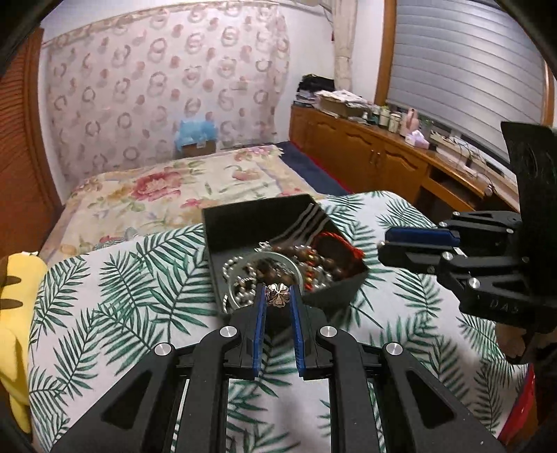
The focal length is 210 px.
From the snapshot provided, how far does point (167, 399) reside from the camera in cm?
4.9

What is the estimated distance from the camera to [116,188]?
0.865m

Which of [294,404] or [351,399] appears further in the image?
[294,404]

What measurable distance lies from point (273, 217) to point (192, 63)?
1.904 meters

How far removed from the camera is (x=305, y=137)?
1.918 m

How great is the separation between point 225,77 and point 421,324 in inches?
82.05

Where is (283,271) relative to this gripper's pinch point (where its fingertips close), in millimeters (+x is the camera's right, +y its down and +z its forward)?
(5, -2, 73)

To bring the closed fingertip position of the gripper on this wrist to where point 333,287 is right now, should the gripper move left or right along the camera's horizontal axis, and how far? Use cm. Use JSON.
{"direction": "right", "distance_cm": 4.3}

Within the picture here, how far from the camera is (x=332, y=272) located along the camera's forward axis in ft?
0.658

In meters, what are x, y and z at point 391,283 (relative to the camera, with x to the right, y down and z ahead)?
(0.138, 0.056, 0.232)

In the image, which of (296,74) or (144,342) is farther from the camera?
(296,74)

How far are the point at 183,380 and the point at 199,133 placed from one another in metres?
1.955

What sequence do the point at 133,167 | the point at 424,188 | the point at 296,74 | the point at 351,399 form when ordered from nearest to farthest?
the point at 351,399
the point at 424,188
the point at 133,167
the point at 296,74

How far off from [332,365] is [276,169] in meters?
1.139

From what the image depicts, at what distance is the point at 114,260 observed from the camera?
21.7 centimetres

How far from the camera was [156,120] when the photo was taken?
4.690ft

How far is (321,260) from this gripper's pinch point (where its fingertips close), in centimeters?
8.9

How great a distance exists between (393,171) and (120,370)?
150.0 cm

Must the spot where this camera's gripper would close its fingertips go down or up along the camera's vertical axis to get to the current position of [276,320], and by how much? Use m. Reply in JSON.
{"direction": "down", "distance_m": 0.033}

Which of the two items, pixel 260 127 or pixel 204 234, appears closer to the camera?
pixel 204 234

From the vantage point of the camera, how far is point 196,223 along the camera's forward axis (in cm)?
70.8

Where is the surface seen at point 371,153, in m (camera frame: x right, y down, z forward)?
(0.652, -0.590, 1.321)

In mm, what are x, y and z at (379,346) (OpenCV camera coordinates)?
(99, 106, 172)

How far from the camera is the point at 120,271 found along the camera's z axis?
0.679ft

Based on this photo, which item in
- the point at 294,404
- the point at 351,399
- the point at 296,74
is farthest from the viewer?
the point at 296,74

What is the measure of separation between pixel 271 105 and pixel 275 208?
2004mm

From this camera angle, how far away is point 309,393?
0.140 m
